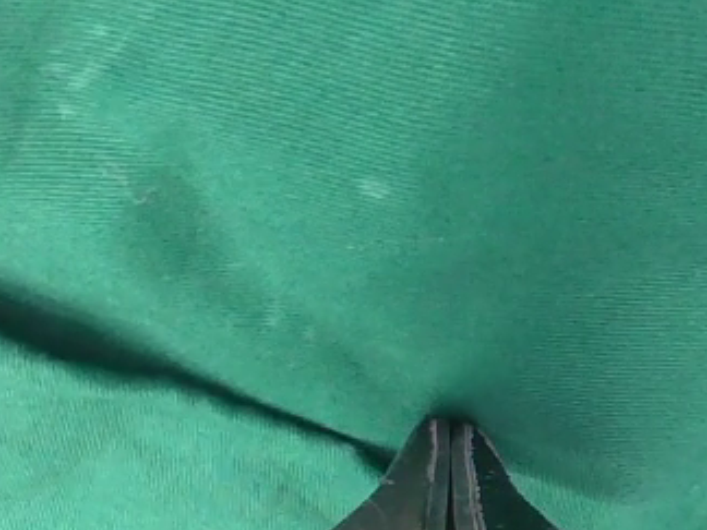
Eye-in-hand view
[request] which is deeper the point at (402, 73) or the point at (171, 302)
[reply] The point at (171, 302) is further away.
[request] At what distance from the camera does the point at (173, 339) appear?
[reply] It's 139 mm away.
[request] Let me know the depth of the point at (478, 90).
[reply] The camera is 101 mm from the point at (478, 90).
